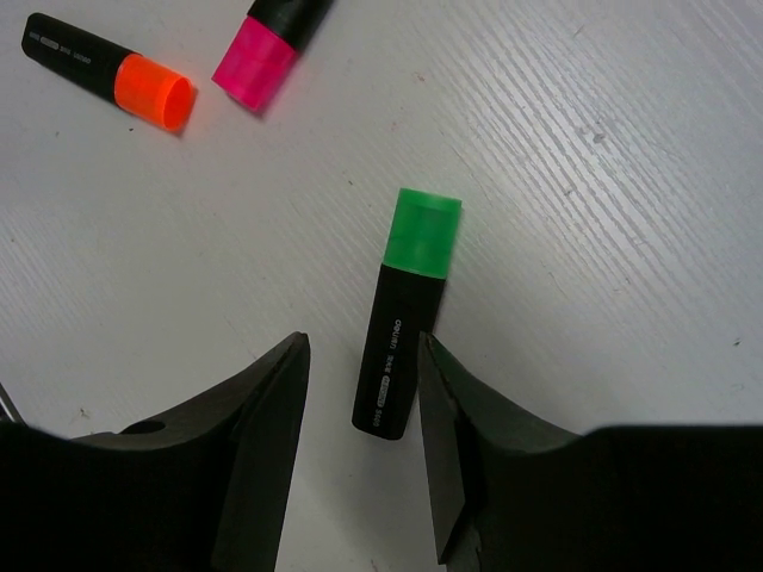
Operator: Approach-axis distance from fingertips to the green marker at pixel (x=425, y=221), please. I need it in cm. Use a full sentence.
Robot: Moving straight along its axis, the tool tip reaches the level of the green marker at pixel (x=425, y=221) after 5.8 cm.
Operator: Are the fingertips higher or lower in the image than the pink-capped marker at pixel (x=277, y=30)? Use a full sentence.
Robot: In the image, the fingertips appear lower than the pink-capped marker at pixel (x=277, y=30).
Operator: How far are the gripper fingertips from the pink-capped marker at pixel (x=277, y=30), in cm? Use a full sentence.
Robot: Right now, the pink-capped marker at pixel (x=277, y=30) is 14.3 cm from the gripper tips.
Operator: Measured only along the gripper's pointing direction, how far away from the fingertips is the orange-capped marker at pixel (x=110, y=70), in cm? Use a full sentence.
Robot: Looking down the gripper's axis, the fingertips are behind the orange-capped marker at pixel (x=110, y=70) by 14.1 cm.
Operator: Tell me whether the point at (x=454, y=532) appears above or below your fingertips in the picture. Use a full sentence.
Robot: In the picture, the point at (x=454, y=532) is below the fingertips.
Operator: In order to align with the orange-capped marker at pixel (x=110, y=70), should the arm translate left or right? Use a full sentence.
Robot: The lateral correction needed for the orange-capped marker at pixel (x=110, y=70) is to the left.
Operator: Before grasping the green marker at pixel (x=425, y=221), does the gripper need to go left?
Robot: No
